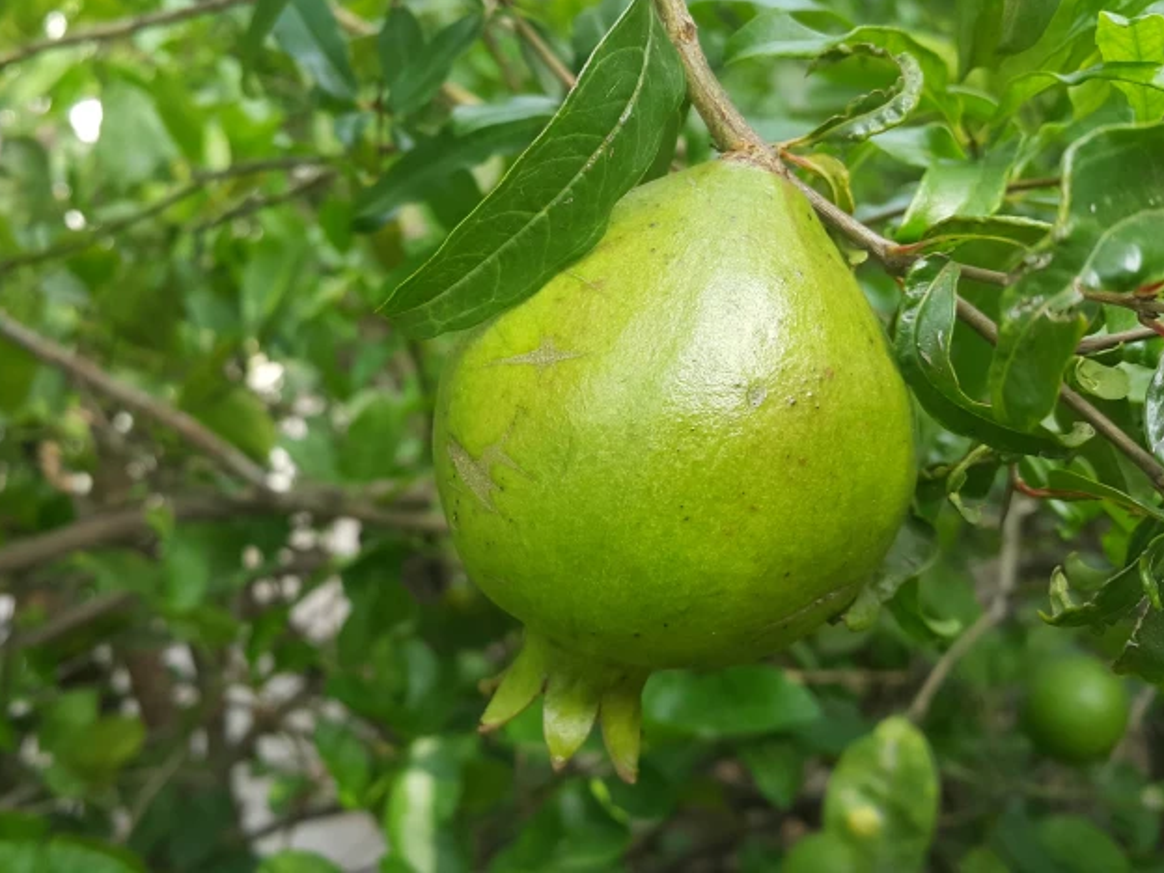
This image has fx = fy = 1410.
As the crow flies, the green leaf at <1079, 228> to the green pomegranate at <676, 450> is six centimetres.
The width of the green pomegranate at <676, 450> is seven centimetres.
The green leaf at <1079, 228> has a depth from the camera of eighteen centimetres.
